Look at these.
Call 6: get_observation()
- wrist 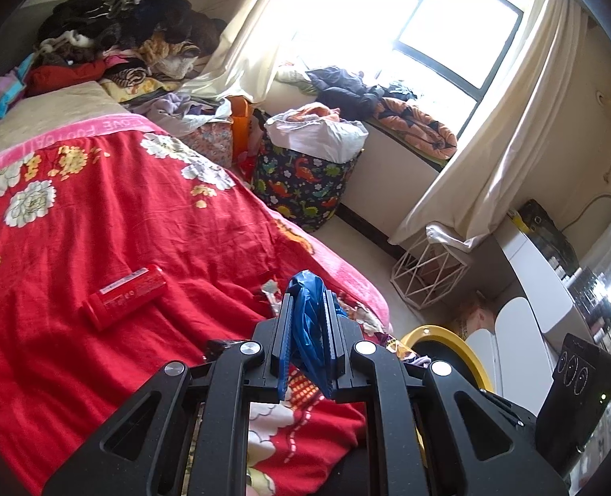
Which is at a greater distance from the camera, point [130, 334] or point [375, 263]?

point [375, 263]

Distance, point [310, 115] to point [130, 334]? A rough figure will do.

45 in

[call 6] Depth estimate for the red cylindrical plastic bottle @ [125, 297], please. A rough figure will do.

7 in

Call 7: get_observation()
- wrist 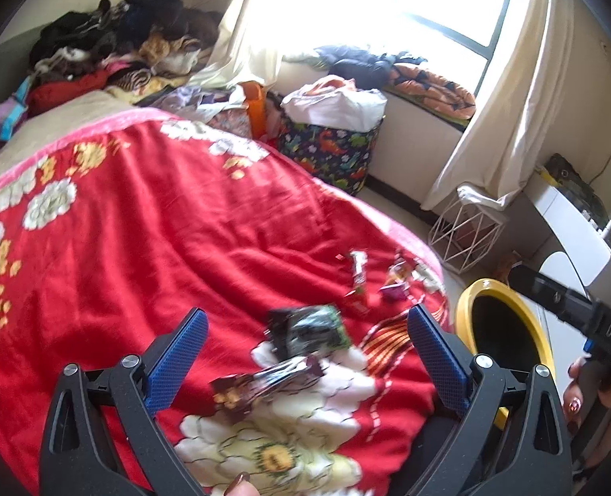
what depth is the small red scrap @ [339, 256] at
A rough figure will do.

12 in

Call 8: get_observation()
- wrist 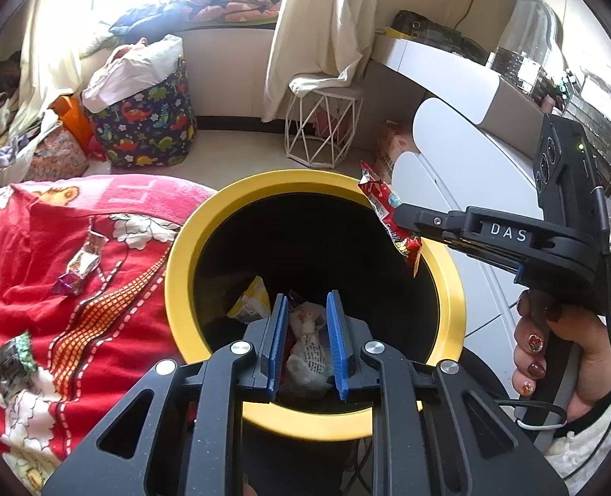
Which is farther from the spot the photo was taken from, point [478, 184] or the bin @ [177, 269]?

point [478, 184]

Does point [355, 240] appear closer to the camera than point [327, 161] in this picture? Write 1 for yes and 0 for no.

1

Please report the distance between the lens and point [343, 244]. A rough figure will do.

13 in

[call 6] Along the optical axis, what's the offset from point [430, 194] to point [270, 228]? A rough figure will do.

-31 in

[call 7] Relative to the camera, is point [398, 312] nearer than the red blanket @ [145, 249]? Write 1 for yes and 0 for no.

0

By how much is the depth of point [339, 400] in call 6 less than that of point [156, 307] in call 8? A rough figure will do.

4 in

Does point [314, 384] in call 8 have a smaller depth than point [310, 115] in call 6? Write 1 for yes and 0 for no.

1

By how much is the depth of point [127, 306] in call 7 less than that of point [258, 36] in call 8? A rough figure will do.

28 in

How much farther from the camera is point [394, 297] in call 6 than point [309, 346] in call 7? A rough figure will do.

44 in

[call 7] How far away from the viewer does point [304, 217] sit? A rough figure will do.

12 in

